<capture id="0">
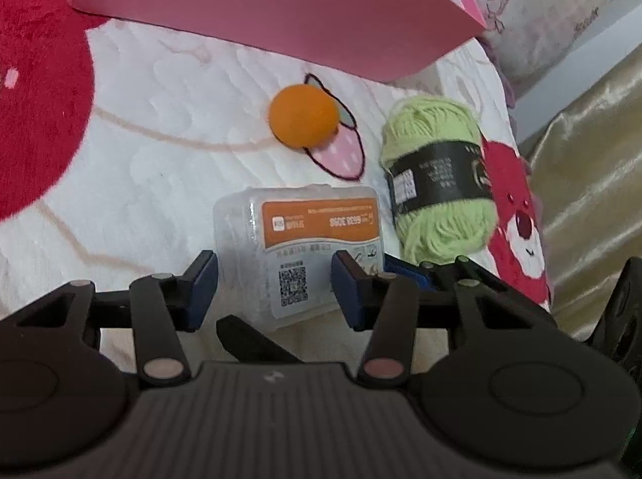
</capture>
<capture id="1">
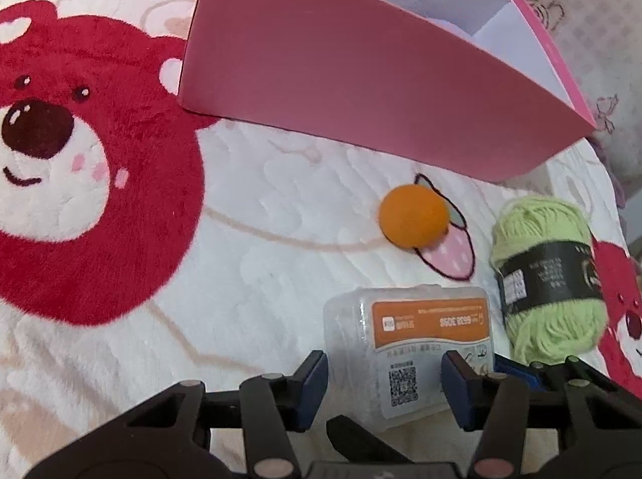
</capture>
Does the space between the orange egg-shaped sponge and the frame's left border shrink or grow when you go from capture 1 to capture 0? shrink
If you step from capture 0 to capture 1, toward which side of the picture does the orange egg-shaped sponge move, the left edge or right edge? right edge
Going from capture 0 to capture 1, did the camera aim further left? yes
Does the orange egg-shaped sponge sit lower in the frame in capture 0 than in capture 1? no
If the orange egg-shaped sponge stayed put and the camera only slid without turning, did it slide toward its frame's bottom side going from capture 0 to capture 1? no
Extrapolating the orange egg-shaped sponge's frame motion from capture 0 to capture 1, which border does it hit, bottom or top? bottom
